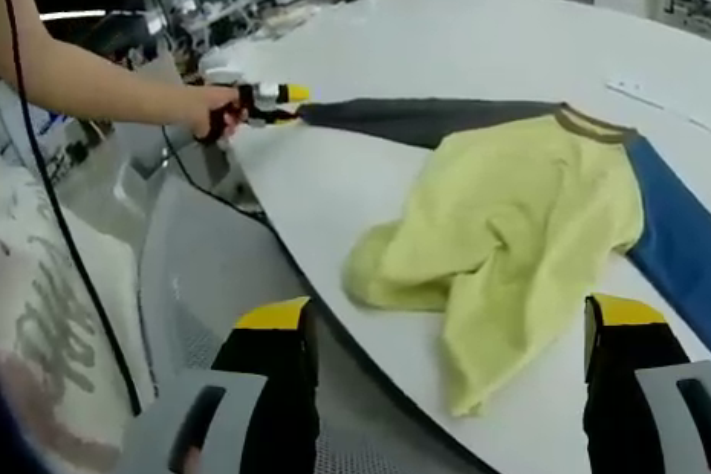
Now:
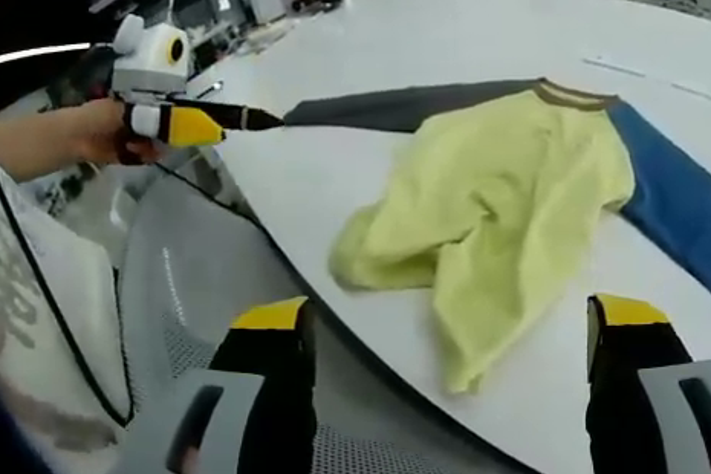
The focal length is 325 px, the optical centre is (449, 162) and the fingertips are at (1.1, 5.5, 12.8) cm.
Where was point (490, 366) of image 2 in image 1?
[492, 395]
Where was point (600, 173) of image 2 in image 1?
[612, 212]
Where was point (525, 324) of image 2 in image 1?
[528, 358]
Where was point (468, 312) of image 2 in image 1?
[476, 343]
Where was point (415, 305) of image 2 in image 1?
[424, 327]
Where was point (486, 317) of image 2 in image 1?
[493, 348]
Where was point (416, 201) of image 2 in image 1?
[433, 224]
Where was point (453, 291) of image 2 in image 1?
[463, 321]
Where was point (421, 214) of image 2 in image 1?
[437, 239]
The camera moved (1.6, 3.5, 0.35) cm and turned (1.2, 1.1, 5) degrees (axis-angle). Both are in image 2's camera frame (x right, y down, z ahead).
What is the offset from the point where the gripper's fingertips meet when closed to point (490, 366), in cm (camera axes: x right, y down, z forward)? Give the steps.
Same point in image 1: (492, 395)
Lens distortion: too large to triangulate
Estimated depth ≈ 20.8 cm
Right of the camera ≈ 3.1 cm
Down from the camera ≈ 15.3 cm
From the fingertips = (right, down, depth) − fingertips = (3.1, 15.3, 20.8) − (1.1, 5.5, 12.8) = (2.0, 9.8, 8.0) cm
If I closed now, would that point be between the fingertips? no
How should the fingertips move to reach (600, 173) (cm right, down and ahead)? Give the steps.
Same point in image 1: (612, 212)
Lens distortion: too large to triangulate
Estimated depth ≈ 32.5 cm
Right of the camera ≈ 16.4 cm
Down from the camera ≈ 1.2 cm
From the fingertips = (right, down, depth) − fingertips = (16.4, 1.2, 32.5) − (1.1, 5.5, 12.8) = (15.3, -4.3, 19.7) cm
If I closed now, would that point be between the fingertips? no
